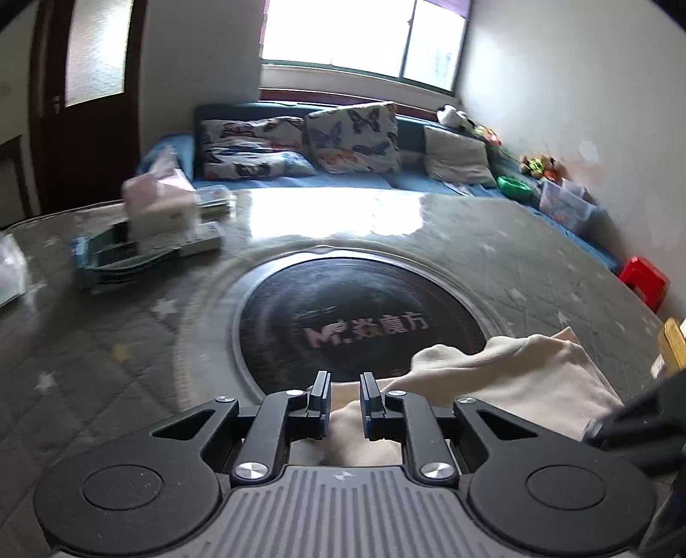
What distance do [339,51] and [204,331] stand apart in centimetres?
291.9

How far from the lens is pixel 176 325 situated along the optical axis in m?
0.233

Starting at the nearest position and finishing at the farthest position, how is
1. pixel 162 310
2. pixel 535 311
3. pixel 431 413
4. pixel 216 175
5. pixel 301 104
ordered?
pixel 431 413
pixel 162 310
pixel 535 311
pixel 216 175
pixel 301 104

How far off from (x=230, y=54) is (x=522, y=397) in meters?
2.129

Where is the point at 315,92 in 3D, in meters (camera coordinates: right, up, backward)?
(-0.211, 1.514, -1.929)

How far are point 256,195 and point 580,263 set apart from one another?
24.03 inches

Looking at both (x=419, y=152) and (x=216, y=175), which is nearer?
(x=216, y=175)

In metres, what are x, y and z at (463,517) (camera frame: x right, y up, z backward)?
(0.021, -0.038, -0.044)

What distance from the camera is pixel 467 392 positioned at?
210 millimetres

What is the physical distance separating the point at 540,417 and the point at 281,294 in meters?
0.244

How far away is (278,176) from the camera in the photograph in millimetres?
1516

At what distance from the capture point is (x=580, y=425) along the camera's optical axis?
18.6cm

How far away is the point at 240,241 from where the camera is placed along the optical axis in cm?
35.0

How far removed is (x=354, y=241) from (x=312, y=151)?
1.614 m

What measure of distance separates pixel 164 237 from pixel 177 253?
0.032 meters

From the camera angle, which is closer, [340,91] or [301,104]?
[301,104]

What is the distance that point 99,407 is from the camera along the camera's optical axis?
0.158 m

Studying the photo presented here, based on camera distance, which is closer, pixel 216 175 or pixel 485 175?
pixel 216 175

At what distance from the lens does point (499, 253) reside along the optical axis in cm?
44.4

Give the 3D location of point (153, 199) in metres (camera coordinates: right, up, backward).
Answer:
(-0.211, 0.115, -0.292)

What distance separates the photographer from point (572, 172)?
1775 millimetres

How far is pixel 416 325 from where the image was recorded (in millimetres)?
285

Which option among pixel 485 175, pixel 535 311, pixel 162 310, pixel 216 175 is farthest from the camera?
pixel 485 175
